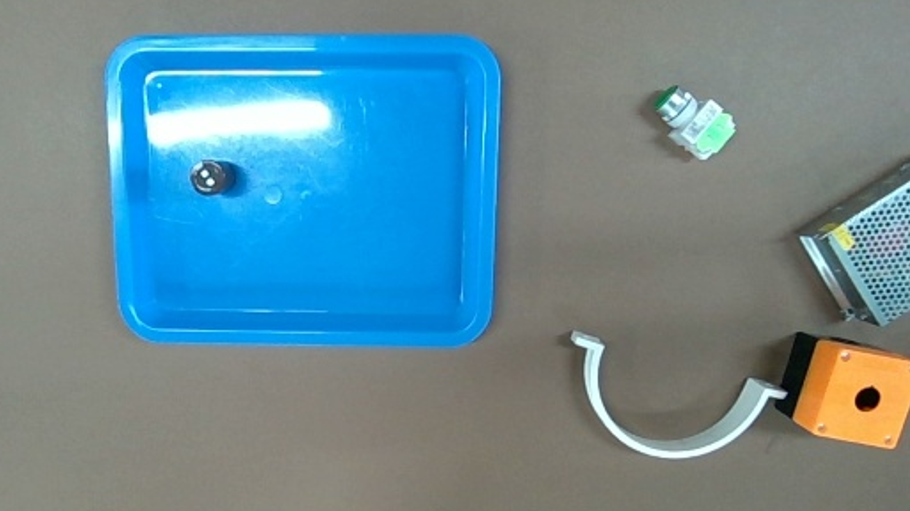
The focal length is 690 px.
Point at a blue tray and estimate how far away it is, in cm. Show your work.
Pixel: (348, 238)
Edges: (112, 190), (495, 190)
Span in pixels = 495 − 112 = 383 px
Real span ≈ 33.3 cm
Depth = focal length × real span / span in pixels = 690 × 33.3 / 383 = 60.0 cm
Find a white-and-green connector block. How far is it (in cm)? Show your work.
Pixel: (703, 128)
Edges: (658, 96), (725, 143)
Span in pixels = √((725 − 658)² + (143 − 96)²) = 82 px
Real span ≈ 6.8 cm
Depth = focal length × real span / span in pixels = 690 × 6.8 / 82 = 57.2 cm
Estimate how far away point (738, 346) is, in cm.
63.2
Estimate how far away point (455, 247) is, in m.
0.622
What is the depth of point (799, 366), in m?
0.612
